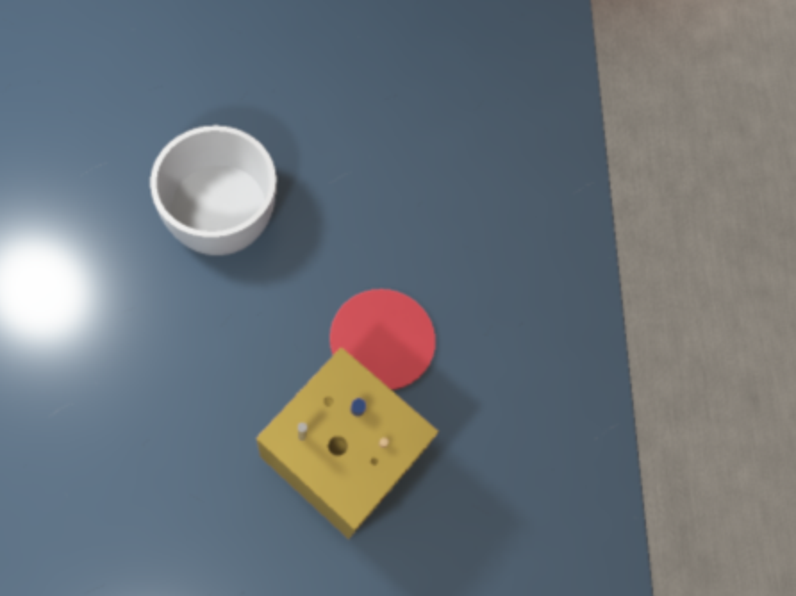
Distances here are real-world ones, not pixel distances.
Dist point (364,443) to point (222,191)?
approx. 26.9 cm

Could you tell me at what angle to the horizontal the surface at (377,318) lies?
approx. 0 deg

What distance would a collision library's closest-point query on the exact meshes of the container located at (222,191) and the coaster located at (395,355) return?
approx. 9.3 cm

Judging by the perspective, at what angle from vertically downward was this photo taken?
approx. 21 deg

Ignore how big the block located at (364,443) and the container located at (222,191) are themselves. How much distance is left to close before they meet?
approx. 12.8 cm

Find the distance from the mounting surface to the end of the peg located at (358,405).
approx. 1.2 cm

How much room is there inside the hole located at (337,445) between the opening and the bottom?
approx. 1.5 cm

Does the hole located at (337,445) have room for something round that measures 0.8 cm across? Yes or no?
yes

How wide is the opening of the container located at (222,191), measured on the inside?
approx. 9.3 cm

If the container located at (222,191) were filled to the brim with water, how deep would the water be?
approx. 5.0 cm

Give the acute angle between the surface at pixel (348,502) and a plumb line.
approx. 90 deg

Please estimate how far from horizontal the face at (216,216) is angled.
approx. 0 deg

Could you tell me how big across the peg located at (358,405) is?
approx. 1.1 cm

